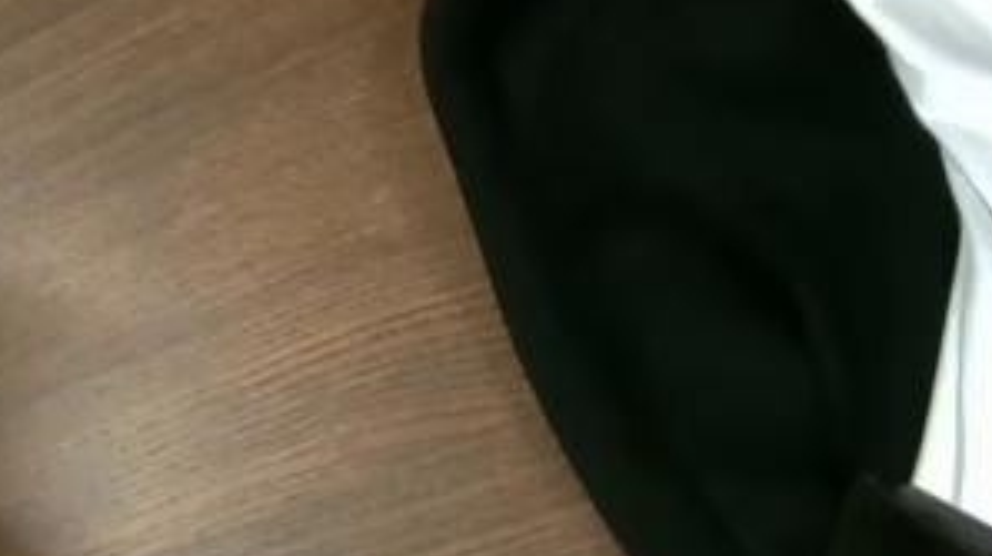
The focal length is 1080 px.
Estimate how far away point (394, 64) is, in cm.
28.3
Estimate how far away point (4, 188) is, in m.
0.320
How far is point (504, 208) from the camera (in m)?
0.242
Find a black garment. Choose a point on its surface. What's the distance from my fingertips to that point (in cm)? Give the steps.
Where the fingertips would meet: pixel (337, 530), depth ≈ 9.5 cm
Black garment: pixel (687, 138), depth ≈ 24.4 cm
Ahead = object depth - fingertip depth = 24.4 - 9.5 = 14.9 cm
Right of the fingertips ≈ 7.9 cm
Down from the fingertips ≈ -3.4 cm
Total distance = √(ahead² + right² + down²) = √(14.9² + 7.9² + (-3.4)²) = 17.2 cm
